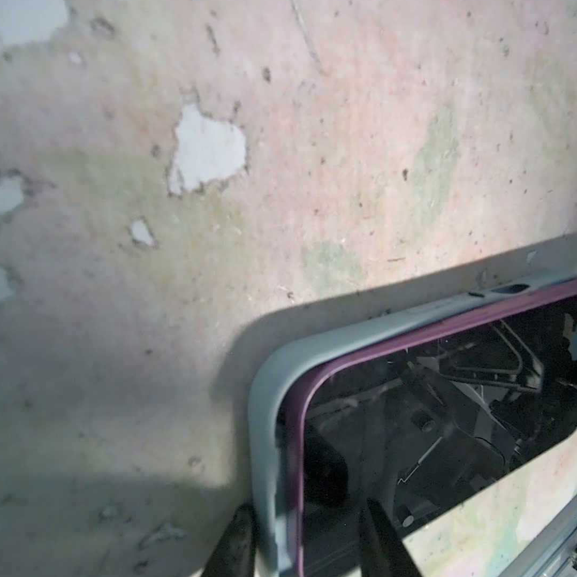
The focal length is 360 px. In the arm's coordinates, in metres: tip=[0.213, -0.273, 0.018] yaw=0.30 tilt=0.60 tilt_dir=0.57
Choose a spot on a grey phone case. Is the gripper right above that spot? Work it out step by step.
Grey phone case: at (268, 402)
Where the gripper would land: (302, 518)
Gap right in the image: about -0.008 m
Gap up in the image: about 0.035 m
Image right, in the arm's axes = (cos(yaw), sin(yaw)) = (cos(0.30), sin(0.30)) = (0.955, 0.296)
Image up, in the arm's axes = (-sin(yaw), cos(yaw)) = (-0.296, 0.955)
Move = gap right * image right + gap up * image up = -0.008 * (0.955, 0.296) + 0.035 * (-0.296, 0.955) = (-0.018, 0.031) m
Target = tip + move = (0.213, -0.273) + (-0.018, 0.031) = (0.195, -0.242) m
Distance to move = sqrt((-0.018)^2 + 0.031^2) = 0.036 m
Lined up (within 0.02 m)? 0.036 >= 0.02, so no
